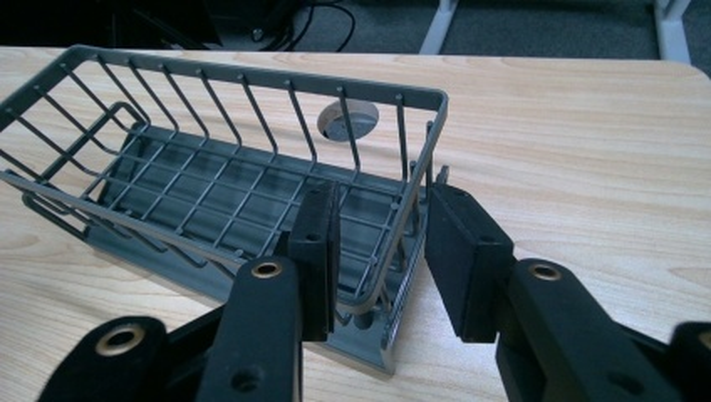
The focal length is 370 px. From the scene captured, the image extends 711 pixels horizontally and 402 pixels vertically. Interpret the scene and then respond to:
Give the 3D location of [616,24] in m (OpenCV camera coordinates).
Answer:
(0.906, -0.612, 1.253)

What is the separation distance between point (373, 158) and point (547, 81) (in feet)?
0.486

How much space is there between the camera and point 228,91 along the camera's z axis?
13.49 inches

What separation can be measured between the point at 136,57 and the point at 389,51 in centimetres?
130.5

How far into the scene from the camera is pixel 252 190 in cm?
21.9

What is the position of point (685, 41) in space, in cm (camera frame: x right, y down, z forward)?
(100.2, -48.6, 110.3)

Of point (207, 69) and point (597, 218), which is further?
point (597, 218)

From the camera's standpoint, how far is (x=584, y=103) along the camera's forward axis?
26.0 centimetres

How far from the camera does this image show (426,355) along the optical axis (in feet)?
0.605

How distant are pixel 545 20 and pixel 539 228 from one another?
1436 millimetres

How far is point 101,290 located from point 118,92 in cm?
22.9

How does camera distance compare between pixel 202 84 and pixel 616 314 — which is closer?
pixel 616 314

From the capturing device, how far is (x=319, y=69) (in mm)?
336

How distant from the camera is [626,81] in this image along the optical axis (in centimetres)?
26.4

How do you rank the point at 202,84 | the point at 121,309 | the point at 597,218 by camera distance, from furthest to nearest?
the point at 202,84 → the point at 121,309 → the point at 597,218

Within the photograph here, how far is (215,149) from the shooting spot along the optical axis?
0.238 meters

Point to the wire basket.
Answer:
[208, 168]

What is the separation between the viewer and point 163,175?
0.797ft
